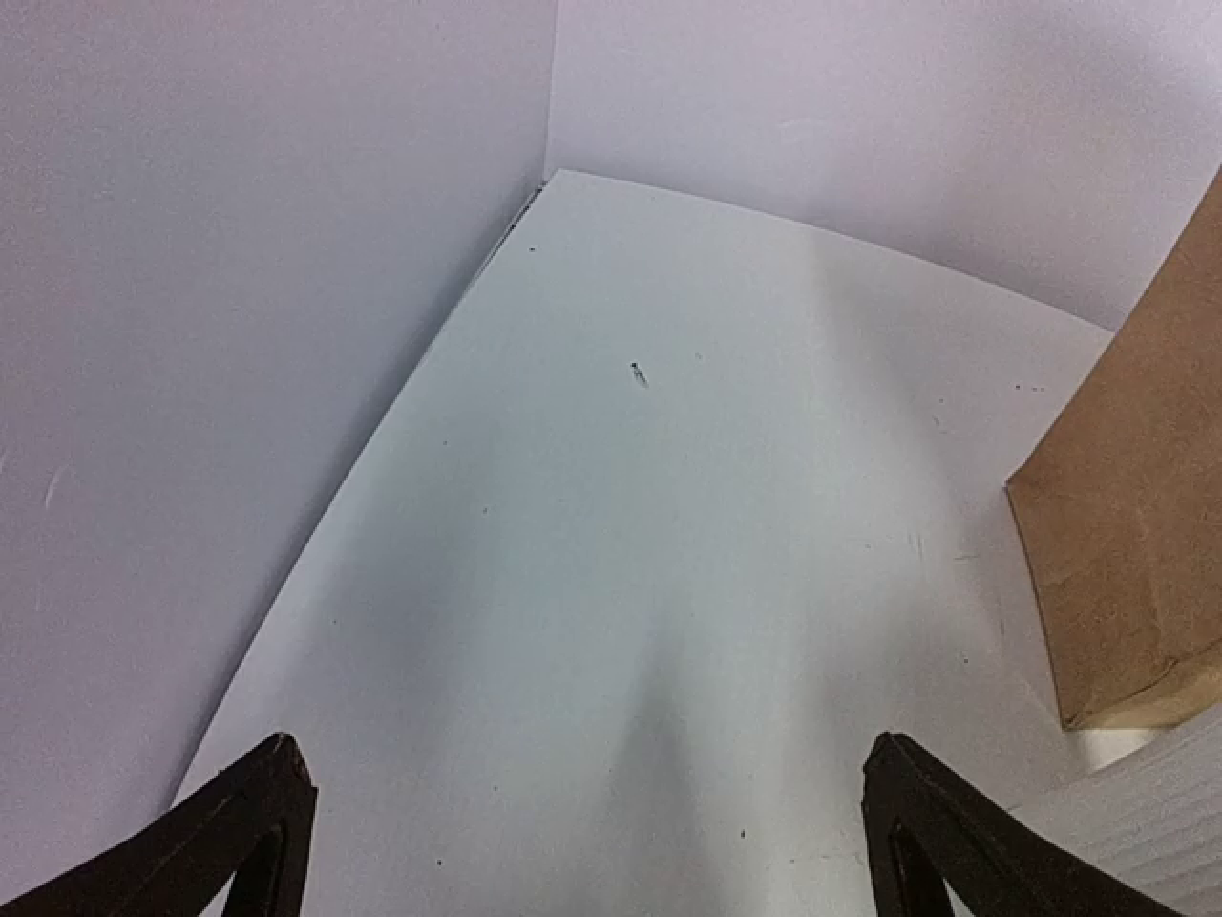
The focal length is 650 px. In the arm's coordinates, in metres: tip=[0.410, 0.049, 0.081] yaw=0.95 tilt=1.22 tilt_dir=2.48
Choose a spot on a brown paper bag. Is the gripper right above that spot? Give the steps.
Brown paper bag: pixel (1117, 495)
Going straight down, the gripper lands at: (560, 854)
Offset right in the image ~ 0.189 m
Offset up in the image ~ 0.085 m
Image right, in the arm's axes = (cos(yaw), sin(yaw)) = (cos(0.95), sin(0.95)) = (0.582, 0.813)
Image up, in the arm's axes = (-sin(yaw), cos(yaw)) = (-0.813, 0.582)
Move = offset right * image right + offset up * image up = 0.189 * (0.582, 0.813) + 0.085 * (-0.813, 0.582) = (0.041, 0.203) m
New position = tip + move = (0.410, 0.049) + (0.041, 0.203) = (0.451, 0.252) m
Length of the move = sqrt(0.041**2 + 0.203**2) = 0.207 m
Lined up (within 0.02 m)? 0.207 >= 0.02, so no
